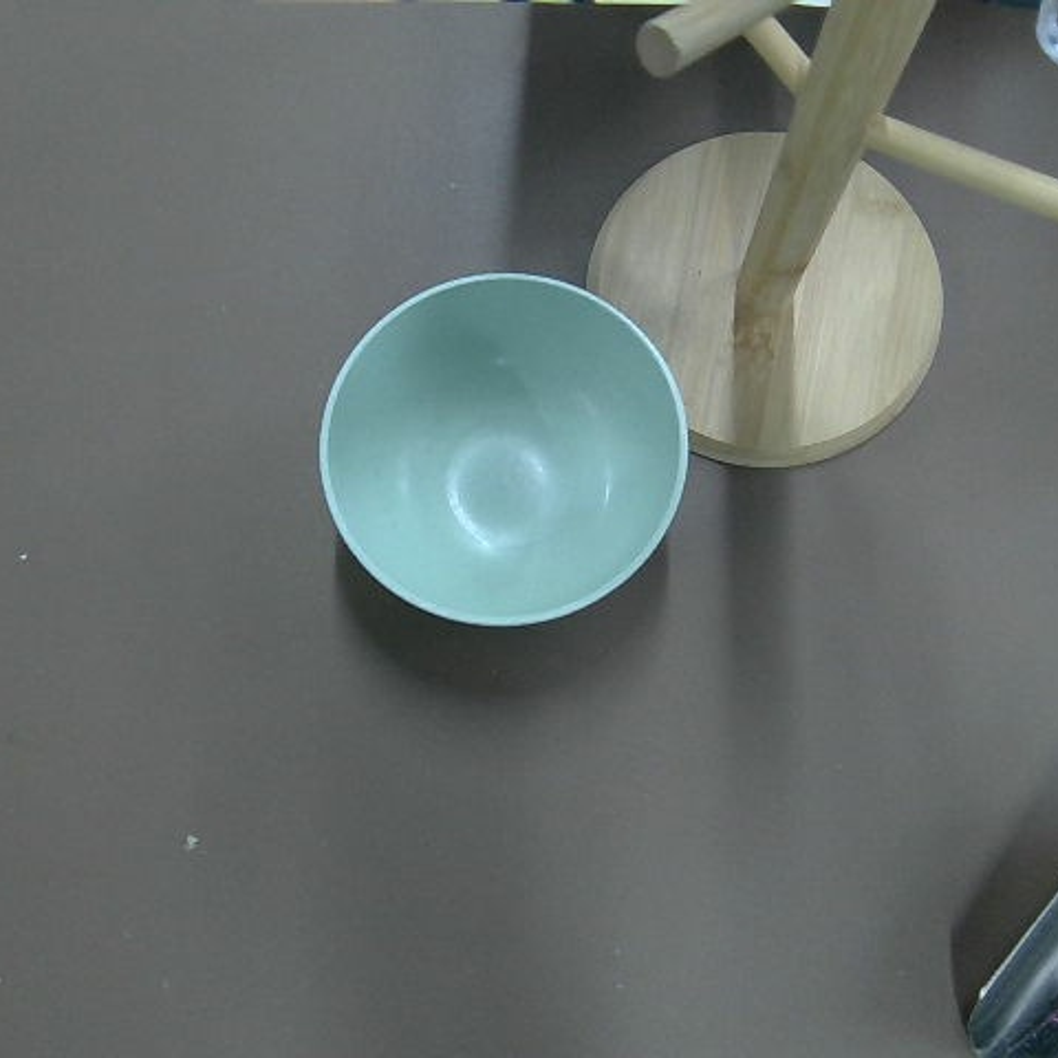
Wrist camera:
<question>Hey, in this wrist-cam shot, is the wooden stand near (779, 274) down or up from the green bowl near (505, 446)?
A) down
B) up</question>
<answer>B</answer>
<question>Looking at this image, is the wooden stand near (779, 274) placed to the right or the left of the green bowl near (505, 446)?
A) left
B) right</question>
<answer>B</answer>
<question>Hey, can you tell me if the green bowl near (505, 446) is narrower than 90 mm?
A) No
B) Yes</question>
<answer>A</answer>
